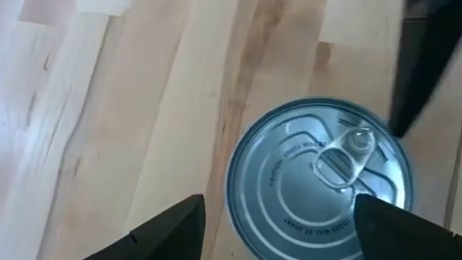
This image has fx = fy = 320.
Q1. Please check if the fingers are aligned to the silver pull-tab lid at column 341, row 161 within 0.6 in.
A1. no

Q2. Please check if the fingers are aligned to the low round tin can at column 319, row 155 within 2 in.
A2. yes

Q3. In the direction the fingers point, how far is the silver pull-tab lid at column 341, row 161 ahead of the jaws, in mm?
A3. That'd be 34 mm.

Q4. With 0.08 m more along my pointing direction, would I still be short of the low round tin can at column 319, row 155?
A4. no

